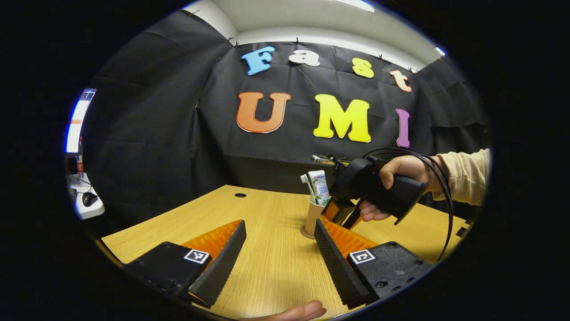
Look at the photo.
### Estimate the camera's range to the round coaster seen at (305, 234). (Unit: mm) Number only.
308

### Please identify which of the spot at (254, 113) and the cup seen at (311, 218) is nearest the camera.
cup seen at (311, 218)

### I need to know if the spot at (206, 74) is closer than 300 mm to the camera.
no

### What is the depth value of the spot at (175, 219) (mm)? Number only.
257

### How far away does the spot at (354, 129) sit from the point where this was shot (mm)? Number only.
737

### How long would a straight line from the cup seen at (311, 218) to the round coaster seen at (305, 234) be (mm)? Number only.
55

### How far away does the spot at (198, 125) sit from the point where this was shot (mm)? Number only.
643

### How far from the camera would you say the spot at (207, 100) is (mm)? Number only.
641

